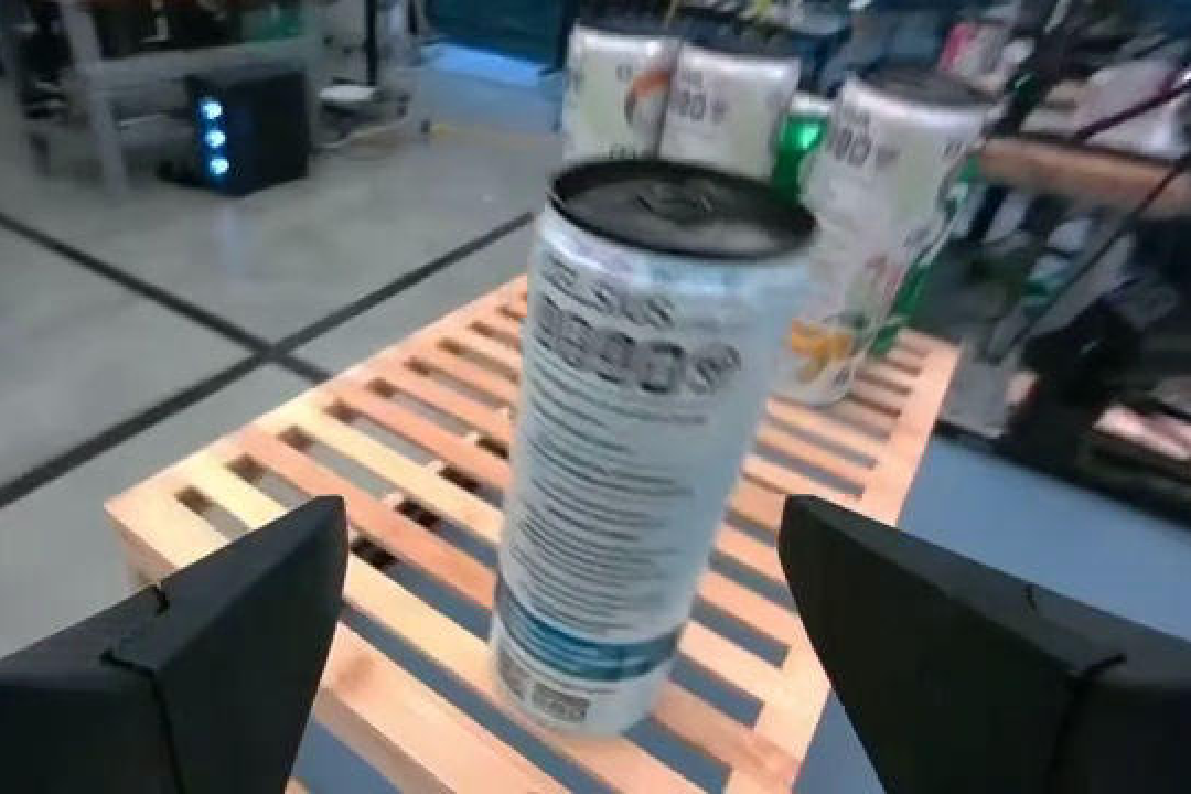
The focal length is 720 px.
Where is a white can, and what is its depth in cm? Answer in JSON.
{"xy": [735, 87], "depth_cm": 31.6}
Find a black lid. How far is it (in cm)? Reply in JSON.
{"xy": [671, 208], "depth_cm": 14.8}
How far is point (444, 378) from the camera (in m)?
0.383
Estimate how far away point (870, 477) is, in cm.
32.3
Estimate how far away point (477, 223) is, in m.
2.901
